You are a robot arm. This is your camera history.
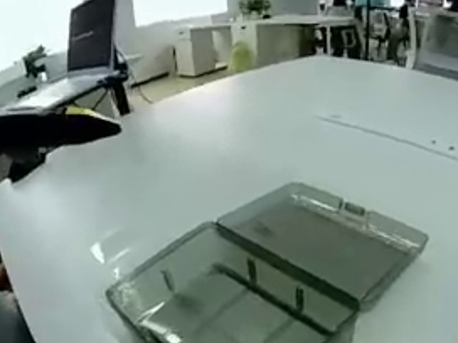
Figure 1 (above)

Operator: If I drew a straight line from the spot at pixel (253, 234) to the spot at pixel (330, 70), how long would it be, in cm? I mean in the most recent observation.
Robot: 89.2
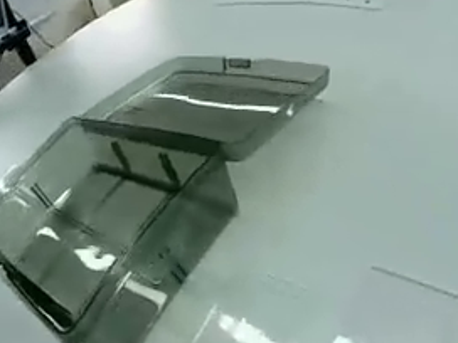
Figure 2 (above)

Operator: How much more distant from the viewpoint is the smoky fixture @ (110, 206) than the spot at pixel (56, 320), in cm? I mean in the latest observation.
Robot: 11.7
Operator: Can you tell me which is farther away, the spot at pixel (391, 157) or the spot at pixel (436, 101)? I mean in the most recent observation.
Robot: spot at pixel (436, 101)
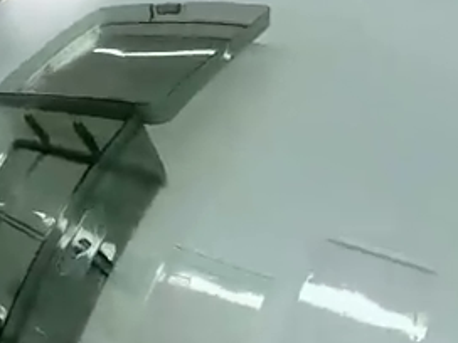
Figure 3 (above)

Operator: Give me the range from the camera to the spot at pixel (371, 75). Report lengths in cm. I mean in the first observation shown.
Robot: 98.8
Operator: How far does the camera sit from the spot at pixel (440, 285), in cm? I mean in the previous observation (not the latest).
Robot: 14.0
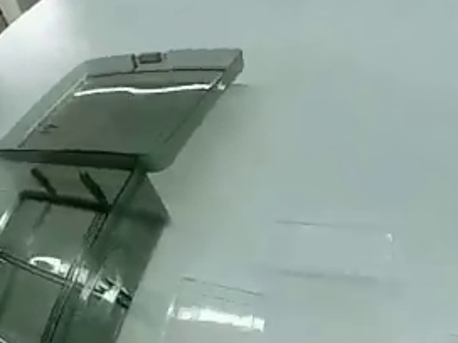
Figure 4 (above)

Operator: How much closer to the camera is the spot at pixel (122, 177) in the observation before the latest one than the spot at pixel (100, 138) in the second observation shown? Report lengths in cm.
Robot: 11.9
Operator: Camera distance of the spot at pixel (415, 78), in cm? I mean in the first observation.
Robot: 95.5
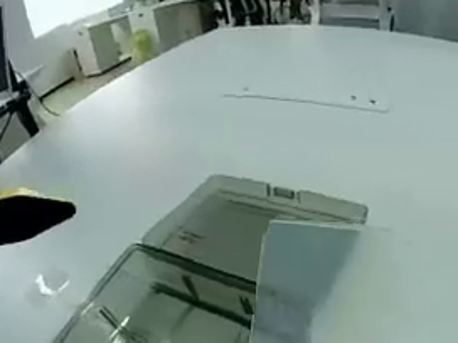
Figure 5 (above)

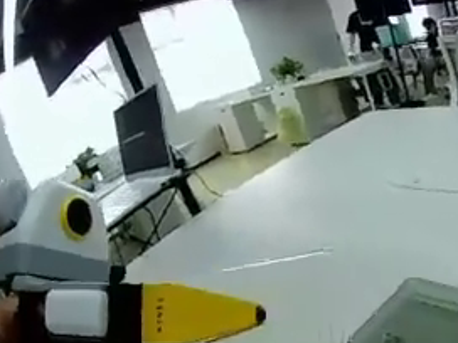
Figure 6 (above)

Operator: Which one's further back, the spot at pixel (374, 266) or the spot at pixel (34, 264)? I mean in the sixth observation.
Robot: spot at pixel (374, 266)
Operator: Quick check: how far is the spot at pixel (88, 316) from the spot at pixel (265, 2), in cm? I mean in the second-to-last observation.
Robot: 450.7
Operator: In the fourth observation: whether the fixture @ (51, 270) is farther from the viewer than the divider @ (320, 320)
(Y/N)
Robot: Y
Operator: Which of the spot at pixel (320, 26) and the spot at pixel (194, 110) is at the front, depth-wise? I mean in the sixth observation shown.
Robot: spot at pixel (194, 110)
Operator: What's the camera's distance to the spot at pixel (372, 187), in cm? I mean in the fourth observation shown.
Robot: 18.4
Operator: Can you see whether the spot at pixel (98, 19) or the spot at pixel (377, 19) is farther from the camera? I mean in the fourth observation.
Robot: spot at pixel (98, 19)
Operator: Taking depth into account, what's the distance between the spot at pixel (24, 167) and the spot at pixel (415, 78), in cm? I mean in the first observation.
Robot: 105.9
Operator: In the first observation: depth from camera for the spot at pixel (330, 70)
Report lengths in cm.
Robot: 107.4
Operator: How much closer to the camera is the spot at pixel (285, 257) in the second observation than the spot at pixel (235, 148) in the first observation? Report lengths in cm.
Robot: 40.7
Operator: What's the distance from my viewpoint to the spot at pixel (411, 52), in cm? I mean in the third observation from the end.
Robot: 26.7
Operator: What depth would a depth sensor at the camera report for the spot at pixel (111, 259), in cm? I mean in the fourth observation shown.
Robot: 15.2
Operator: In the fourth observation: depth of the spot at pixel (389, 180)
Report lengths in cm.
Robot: 18.4
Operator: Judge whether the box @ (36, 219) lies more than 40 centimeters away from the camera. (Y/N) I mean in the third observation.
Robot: N
